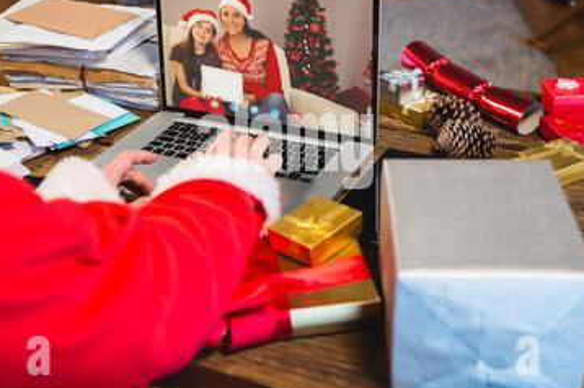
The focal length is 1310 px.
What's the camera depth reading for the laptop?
200 cm
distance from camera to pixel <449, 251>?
147 cm
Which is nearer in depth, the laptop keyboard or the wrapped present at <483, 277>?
the wrapped present
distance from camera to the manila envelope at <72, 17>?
230 cm
